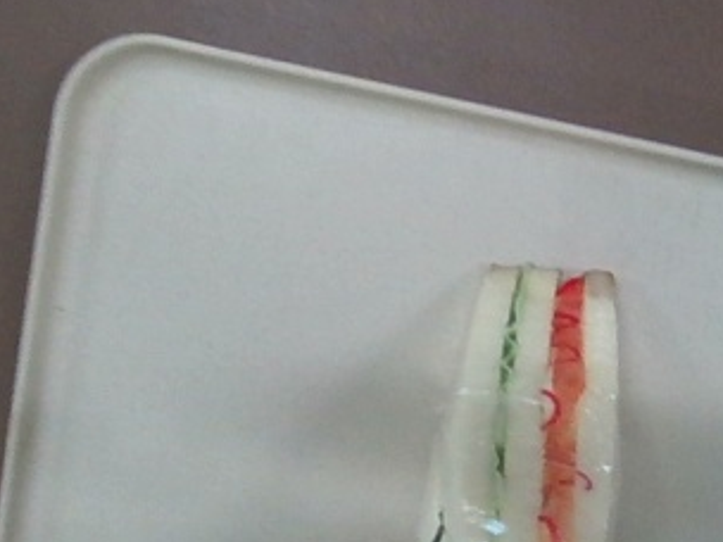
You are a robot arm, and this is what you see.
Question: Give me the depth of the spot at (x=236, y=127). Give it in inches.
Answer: 13.4

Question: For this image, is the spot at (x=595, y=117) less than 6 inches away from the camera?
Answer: no

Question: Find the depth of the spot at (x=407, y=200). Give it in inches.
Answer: 13.2

